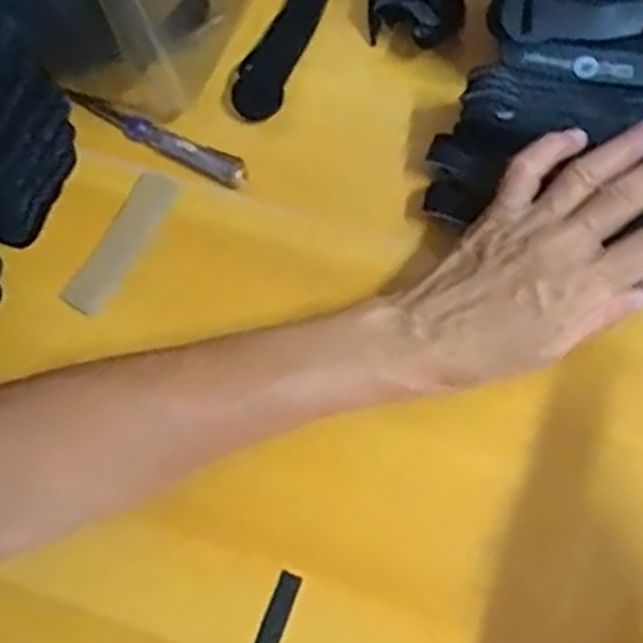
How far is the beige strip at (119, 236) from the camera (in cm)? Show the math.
Endpoints: (168, 176), (76, 311)
Actual size ≈ 9.0 cm
Apparent size = sqrt((168 - 76)^2 + (311 - 176)^2) = 163 px
Focal length ≈ 810 px
Distance = focal length * actual size / apparent size = 810 * 9.0 / 163 = 44.7 cm
